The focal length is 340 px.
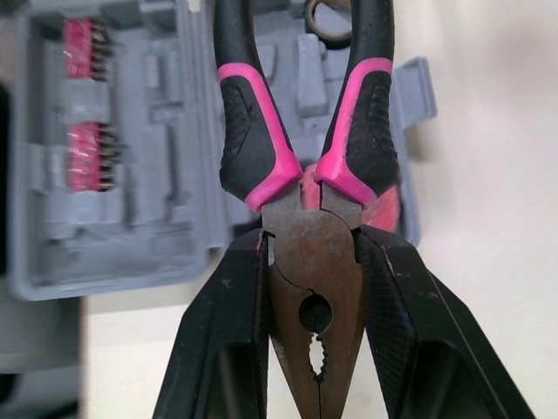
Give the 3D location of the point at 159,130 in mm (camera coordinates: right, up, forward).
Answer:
(-80, 52, 227)

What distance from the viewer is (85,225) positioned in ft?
0.71

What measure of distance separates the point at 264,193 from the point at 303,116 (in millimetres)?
154

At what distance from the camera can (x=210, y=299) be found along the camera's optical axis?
0.215ft

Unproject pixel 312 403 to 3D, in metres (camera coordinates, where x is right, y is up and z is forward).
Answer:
(0.008, -0.050, 0.087)

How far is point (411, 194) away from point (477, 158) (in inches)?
2.37

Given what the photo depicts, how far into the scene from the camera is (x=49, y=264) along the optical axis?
0.22 meters

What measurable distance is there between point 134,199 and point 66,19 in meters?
0.14

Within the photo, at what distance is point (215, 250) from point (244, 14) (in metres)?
0.14

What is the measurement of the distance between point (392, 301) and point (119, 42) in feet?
0.88

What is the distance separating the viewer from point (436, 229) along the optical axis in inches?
8.65

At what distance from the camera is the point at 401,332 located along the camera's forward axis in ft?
0.20

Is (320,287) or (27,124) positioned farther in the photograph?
(27,124)

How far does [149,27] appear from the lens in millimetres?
245

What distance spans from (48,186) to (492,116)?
304 mm

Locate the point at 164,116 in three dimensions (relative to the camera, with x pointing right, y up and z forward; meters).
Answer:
(-0.078, 0.063, 0.232)

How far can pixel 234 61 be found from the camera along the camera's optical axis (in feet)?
0.31

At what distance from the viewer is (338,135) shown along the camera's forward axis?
0.293 ft

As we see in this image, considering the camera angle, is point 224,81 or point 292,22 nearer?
point 224,81

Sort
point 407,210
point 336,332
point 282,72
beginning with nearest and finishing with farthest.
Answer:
point 336,332 → point 407,210 → point 282,72

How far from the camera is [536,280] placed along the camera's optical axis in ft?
0.71

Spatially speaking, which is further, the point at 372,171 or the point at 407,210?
the point at 407,210

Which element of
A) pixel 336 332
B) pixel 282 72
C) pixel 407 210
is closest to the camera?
pixel 336 332
